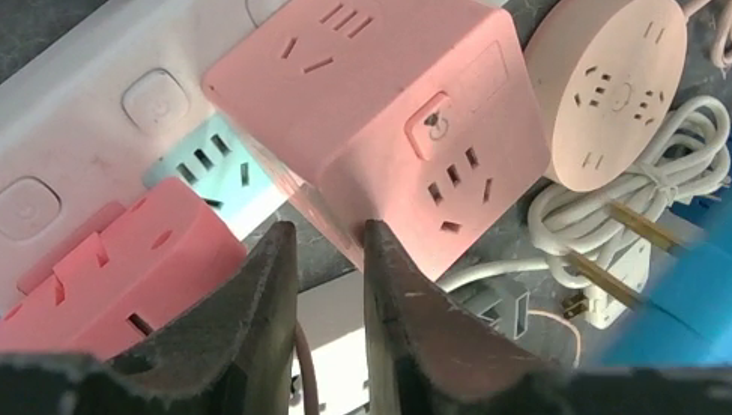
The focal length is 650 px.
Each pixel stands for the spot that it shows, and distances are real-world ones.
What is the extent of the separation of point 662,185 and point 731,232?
284 millimetres

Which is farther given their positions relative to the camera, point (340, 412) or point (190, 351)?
point (340, 412)

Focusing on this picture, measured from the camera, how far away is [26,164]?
15.3 cm

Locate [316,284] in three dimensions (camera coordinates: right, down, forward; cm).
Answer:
(-2.2, 3.3, 28.5)

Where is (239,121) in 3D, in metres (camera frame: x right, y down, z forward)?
(-0.030, -0.021, 0.154)

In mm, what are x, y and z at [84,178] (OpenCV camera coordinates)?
(-72, -8, 163)

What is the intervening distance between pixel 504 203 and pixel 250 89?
0.074 metres

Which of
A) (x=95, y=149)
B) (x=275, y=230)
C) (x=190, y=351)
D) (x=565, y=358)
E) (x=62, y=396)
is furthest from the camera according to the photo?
(x=565, y=358)

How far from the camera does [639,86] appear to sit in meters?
0.316

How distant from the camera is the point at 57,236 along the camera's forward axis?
6.54 inches

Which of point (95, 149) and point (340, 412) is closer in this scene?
point (95, 149)

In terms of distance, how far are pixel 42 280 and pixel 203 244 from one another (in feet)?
0.204

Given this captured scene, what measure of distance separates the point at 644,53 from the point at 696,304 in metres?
0.227

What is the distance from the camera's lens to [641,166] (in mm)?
374

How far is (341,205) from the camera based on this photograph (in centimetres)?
14.0

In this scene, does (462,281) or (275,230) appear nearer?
(275,230)

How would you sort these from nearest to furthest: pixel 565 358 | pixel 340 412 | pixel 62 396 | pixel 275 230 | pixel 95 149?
pixel 62 396 → pixel 275 230 → pixel 95 149 → pixel 340 412 → pixel 565 358

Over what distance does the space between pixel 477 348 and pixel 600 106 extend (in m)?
0.251

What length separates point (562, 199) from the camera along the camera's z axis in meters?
0.359

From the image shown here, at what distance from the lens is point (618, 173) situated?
0.344 meters

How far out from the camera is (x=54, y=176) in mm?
158

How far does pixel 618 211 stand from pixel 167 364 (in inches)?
12.76

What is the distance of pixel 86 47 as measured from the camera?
156mm
